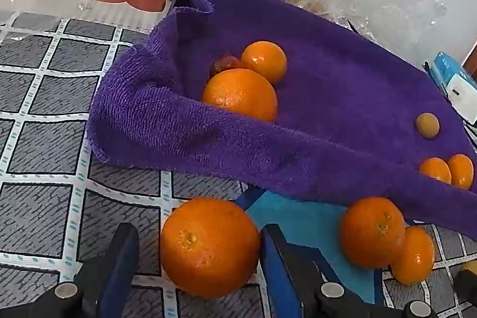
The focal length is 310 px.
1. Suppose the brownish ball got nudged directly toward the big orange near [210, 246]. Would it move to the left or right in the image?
left
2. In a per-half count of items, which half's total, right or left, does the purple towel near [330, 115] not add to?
left
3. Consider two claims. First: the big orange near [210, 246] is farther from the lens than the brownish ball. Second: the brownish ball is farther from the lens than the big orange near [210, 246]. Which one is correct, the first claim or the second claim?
the second claim
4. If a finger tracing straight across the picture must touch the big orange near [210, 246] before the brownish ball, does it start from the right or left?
left
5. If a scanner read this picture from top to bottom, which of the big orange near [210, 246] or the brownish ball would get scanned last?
the big orange
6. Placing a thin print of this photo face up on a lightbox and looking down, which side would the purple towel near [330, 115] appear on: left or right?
right
